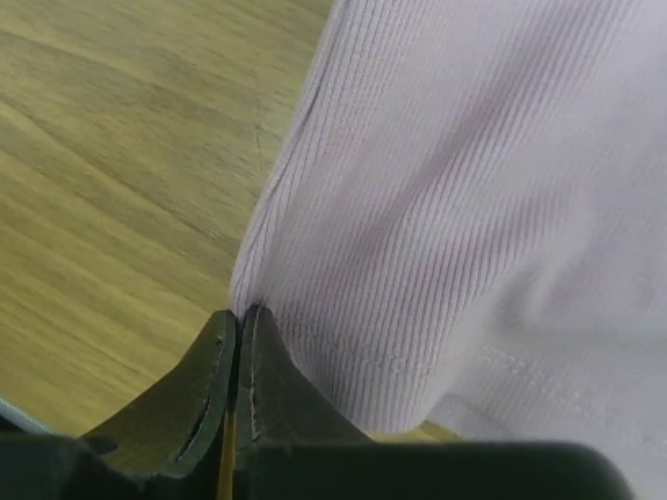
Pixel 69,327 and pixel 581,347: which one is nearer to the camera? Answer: pixel 581,347
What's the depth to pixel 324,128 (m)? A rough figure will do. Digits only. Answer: 0.15
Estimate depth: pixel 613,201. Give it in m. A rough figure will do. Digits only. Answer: 0.15
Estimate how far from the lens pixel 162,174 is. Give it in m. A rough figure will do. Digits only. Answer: 0.16
